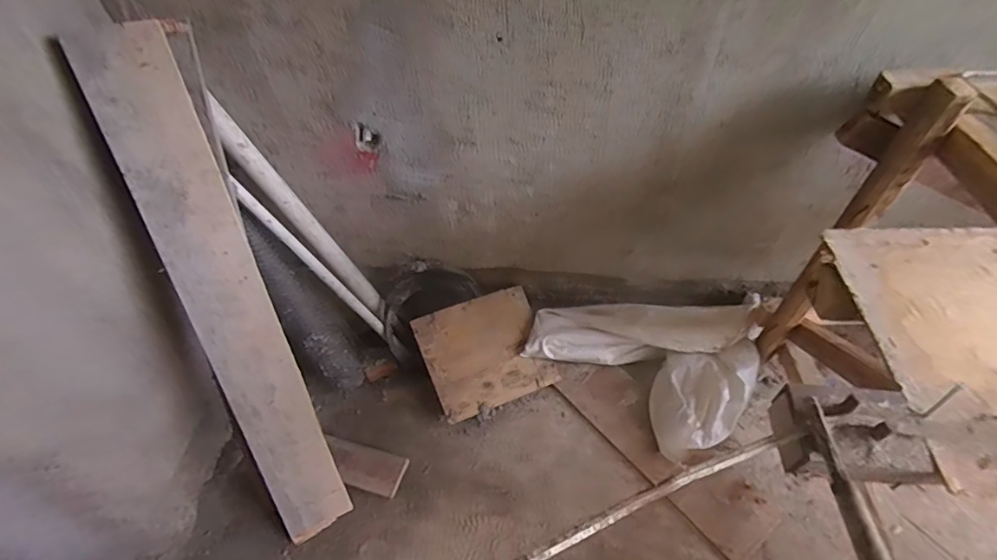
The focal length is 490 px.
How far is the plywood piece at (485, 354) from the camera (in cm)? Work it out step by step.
Endpoints: (421, 357), (532, 313)
True size ≈ 37.2 cm
Size in pixels = √((532 - 421)² + (357 - 313)²) = 119 px
Depth = focal length · true size / size in pixels = 490 · 37.2 / 119 = 153.2 cm
